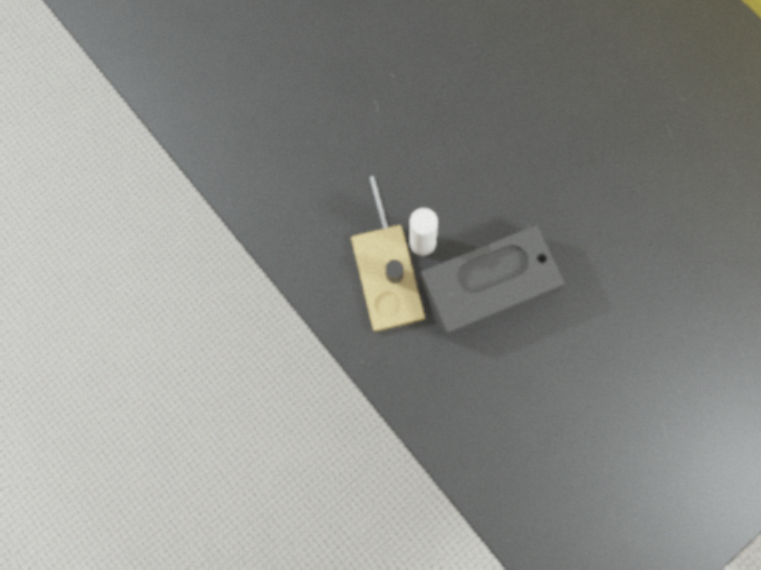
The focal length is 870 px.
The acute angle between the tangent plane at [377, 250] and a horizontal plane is 0°.
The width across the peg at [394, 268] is 0.020 m.
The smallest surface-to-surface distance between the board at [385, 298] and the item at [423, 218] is 0.005 m.
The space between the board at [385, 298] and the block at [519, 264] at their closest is 0.006 m.
